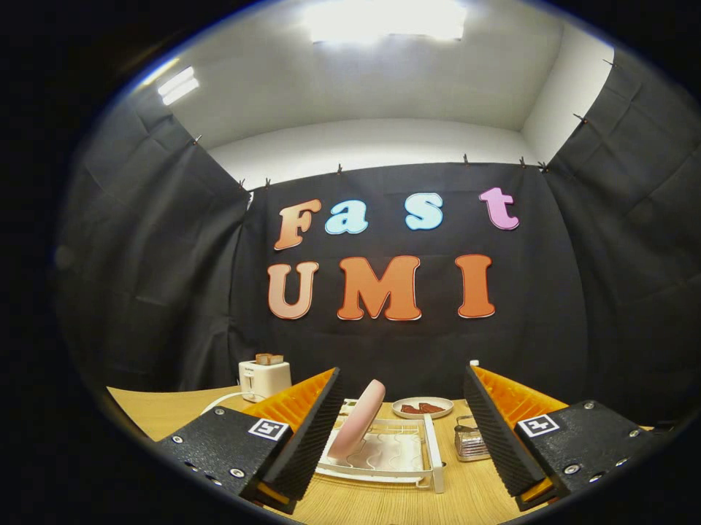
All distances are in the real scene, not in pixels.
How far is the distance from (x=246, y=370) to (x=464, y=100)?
2668 millimetres

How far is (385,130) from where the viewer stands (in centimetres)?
180.8

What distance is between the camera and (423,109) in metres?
1.764

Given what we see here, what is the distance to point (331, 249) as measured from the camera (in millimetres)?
1127

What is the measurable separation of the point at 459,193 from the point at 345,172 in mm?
698

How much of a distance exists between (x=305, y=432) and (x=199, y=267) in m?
1.242

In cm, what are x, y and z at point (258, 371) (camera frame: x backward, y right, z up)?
(-60.6, -29.4, -35.8)

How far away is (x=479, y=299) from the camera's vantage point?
2.708 feet

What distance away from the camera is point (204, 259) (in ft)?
3.570

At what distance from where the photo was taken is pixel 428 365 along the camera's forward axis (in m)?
0.778

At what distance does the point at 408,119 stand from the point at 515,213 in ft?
5.381

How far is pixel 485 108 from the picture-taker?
1.561 m

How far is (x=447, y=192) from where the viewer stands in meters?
1.109

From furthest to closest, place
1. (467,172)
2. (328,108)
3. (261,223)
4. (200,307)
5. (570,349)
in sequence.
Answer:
(328,108)
(261,223)
(467,172)
(200,307)
(570,349)

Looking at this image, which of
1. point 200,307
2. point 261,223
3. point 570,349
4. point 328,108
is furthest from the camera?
point 328,108

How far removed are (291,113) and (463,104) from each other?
168.3 cm

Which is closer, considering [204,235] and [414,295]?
[414,295]

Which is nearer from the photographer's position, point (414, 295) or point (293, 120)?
point (414, 295)

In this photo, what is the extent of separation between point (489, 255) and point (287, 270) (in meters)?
0.935

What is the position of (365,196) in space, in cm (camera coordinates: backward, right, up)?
(-123.4, 6.9, 40.4)

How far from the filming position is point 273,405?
9.1 cm

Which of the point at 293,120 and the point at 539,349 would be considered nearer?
the point at 539,349

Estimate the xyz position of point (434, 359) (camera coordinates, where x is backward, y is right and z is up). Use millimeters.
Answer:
(-780, 299, -415)
